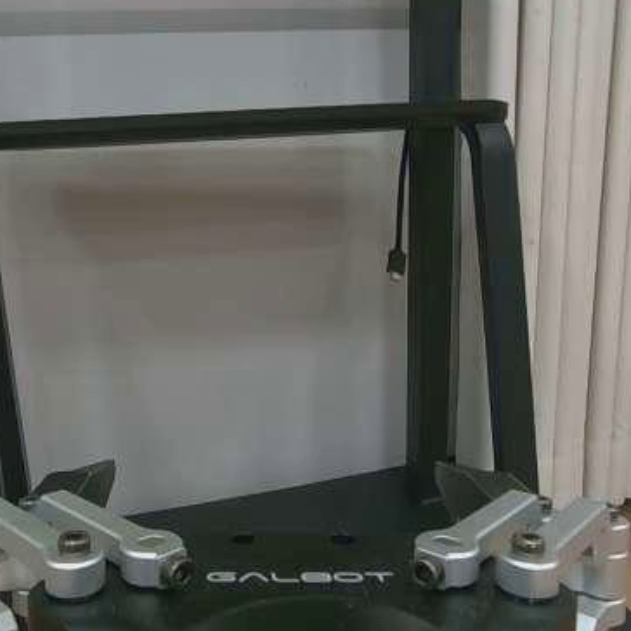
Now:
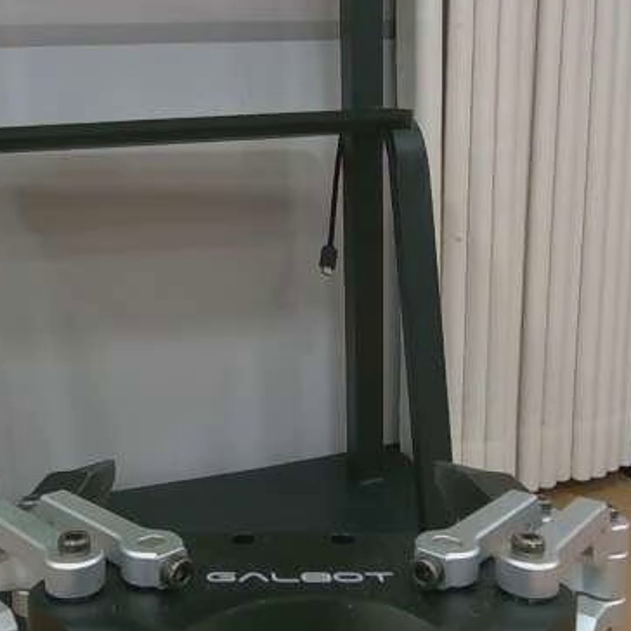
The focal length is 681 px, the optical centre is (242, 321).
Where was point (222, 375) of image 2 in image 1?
[272, 386]
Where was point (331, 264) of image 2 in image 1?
[400, 269]
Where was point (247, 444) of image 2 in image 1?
[296, 459]
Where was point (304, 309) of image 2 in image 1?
[358, 316]
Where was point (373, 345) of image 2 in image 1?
[440, 356]
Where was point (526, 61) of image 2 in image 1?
[605, 52]
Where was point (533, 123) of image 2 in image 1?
[610, 119]
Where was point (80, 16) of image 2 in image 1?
[130, 2]
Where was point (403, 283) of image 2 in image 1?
[487, 290]
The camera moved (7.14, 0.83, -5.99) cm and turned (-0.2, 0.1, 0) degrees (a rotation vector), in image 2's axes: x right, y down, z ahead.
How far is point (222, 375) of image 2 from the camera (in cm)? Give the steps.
Same point in image 1: (272, 386)
Lens distortion: small
Without the rotation = (272, 386) rotated by (0.2, -0.1, 0) degrees = (271, 384)
Disparity in x = 271 - 222 = 49 px
Pixels from centre = 271 - 242 = 29 px
Depth = (focal length × move right - pixels from centre × move ahead) / disparity = (681 × 7.14 - 29 × (-5.99)) / 49 = (4862.34 - (-173.71)) / 49 = 5036.05 / 49 = 102.8 cm
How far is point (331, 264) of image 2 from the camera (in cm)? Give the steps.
Same point in image 1: (400, 269)
Lens distortion: small
Without the rotation = (400, 269) rotated by (0.2, -0.1, 0) degrees = (399, 267)
Disparity in x = 399 - 331 = 68 px
Pixels from centre = 399 - 242 = 157 px
Depth = (focal length × move right - pixels from centre × move ahead) / disparity = (681 × 7.14 - 157 × (-5.99)) / 68 = (4862.34 - (-940.43)) / 68 = 5802.77 / 68 = 85.3 cm
